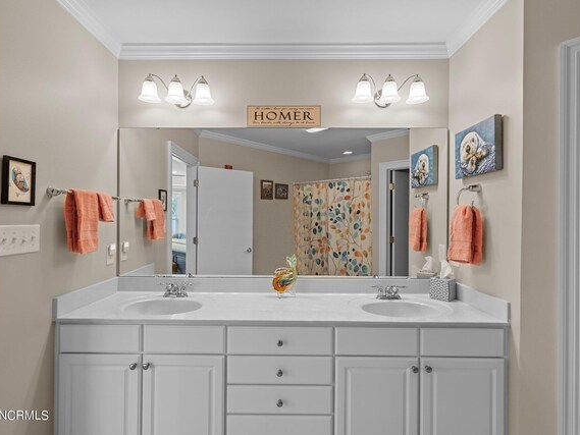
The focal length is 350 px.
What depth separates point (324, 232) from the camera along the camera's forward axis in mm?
2239

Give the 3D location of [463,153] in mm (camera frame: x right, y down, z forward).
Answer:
(944, -350, 1938)

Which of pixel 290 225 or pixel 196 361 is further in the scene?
pixel 290 225

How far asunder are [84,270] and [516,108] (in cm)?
225

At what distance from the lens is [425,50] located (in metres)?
2.16

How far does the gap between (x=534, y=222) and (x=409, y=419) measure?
105 cm

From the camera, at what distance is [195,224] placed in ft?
7.40

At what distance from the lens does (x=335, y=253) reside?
224 cm

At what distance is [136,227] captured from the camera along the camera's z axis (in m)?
2.22

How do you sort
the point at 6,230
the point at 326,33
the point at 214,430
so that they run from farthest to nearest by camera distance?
1. the point at 326,33
2. the point at 214,430
3. the point at 6,230

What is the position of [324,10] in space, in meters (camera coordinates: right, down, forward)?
(0.18, -1.06, 1.82)

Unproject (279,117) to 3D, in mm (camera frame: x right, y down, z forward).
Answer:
(-65, -626, 2206)

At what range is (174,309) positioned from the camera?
2058 mm

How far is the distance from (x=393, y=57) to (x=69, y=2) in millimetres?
1783

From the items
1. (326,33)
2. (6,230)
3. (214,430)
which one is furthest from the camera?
(326,33)

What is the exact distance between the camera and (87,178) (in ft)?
6.18

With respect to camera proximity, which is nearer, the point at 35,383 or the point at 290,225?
the point at 35,383

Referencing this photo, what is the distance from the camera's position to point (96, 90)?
195 cm

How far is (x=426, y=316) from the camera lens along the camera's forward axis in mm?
1819

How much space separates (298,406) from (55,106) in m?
1.80

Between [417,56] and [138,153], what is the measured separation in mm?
1844

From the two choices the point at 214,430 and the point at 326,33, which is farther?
the point at 326,33

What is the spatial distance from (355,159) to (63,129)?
1606 millimetres
